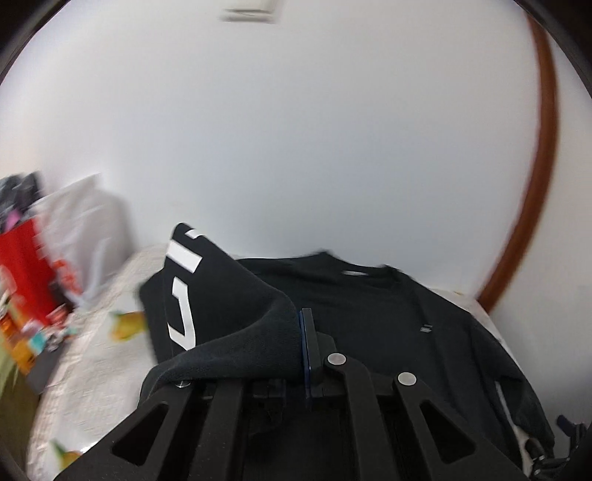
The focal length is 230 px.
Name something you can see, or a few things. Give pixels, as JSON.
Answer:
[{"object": "lettered sleeve", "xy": [222, 296]}]

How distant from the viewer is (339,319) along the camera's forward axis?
327 millimetres

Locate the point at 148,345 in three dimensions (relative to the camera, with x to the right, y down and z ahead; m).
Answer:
(-0.178, 0.110, 0.221)

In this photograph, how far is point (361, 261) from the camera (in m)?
0.45

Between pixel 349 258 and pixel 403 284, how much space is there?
128mm

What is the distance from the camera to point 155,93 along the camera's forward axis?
0.26 m

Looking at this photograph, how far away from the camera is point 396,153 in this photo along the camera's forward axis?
0.33 meters

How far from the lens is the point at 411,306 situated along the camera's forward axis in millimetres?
402

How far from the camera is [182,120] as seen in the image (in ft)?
0.97

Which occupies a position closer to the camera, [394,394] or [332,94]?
[394,394]

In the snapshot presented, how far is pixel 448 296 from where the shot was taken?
1.529 feet

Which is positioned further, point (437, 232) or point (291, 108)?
point (437, 232)

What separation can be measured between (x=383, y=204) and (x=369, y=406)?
1.262ft

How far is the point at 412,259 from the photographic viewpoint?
0.44 m

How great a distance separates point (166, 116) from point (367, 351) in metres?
0.49

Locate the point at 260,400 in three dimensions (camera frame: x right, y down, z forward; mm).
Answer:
(-11, 50, 66)

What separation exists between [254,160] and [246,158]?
1.2cm

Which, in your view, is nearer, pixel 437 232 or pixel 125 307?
pixel 125 307
